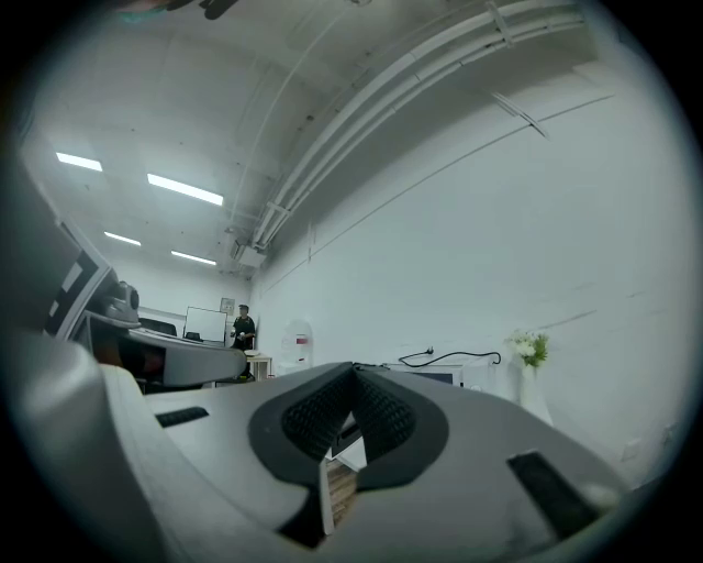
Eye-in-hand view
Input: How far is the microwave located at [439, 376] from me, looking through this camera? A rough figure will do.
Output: roughly 54 cm
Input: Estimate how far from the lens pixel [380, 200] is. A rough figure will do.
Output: roughly 146 cm
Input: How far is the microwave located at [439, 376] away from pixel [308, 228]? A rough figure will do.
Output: roughly 262 cm
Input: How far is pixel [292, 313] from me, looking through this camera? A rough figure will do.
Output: roughly 240 cm
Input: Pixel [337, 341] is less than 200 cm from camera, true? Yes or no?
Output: yes
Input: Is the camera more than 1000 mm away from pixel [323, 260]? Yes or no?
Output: yes
